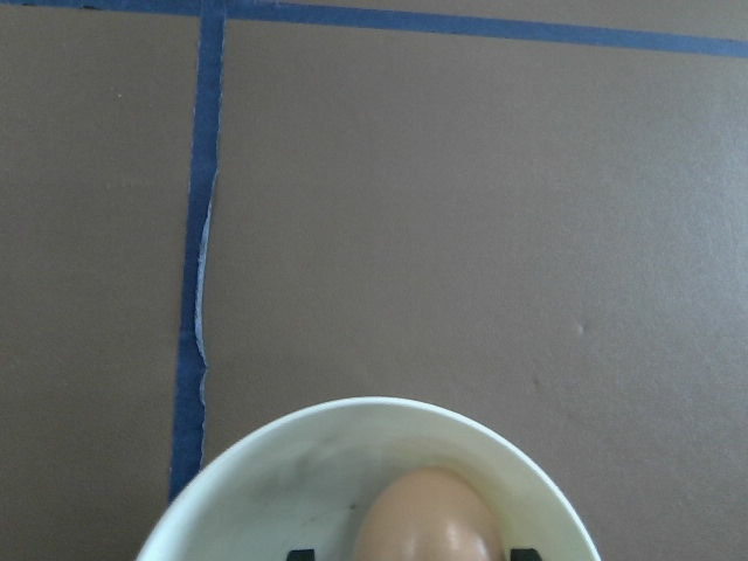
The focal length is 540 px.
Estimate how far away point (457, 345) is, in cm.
19.9
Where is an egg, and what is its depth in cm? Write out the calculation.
Location: (423, 521)
Edges: (367, 514), (492, 514)
Size in the image = 492 - 367 = 125 px
Real size ≈ 3.7 cm
Depth = focal length · real size / size in the image = 540 · 3.7 / 125 = 16.0 cm
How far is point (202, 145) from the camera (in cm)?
20.6
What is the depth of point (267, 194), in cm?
20.5
